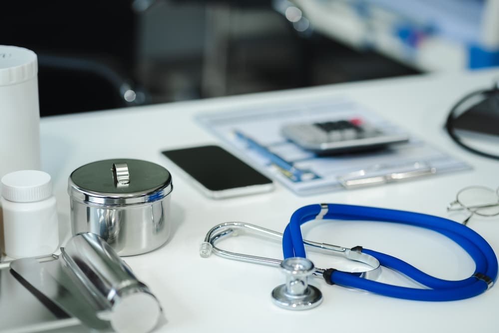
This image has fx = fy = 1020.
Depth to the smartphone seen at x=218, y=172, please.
Approximately 1154 mm.

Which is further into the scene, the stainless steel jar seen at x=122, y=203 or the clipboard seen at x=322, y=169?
The clipboard.

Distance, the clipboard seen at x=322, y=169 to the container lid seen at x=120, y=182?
Approximately 304 mm.

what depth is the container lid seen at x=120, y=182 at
Approximately 960 mm.

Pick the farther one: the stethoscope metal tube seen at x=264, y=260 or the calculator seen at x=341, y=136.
The calculator.

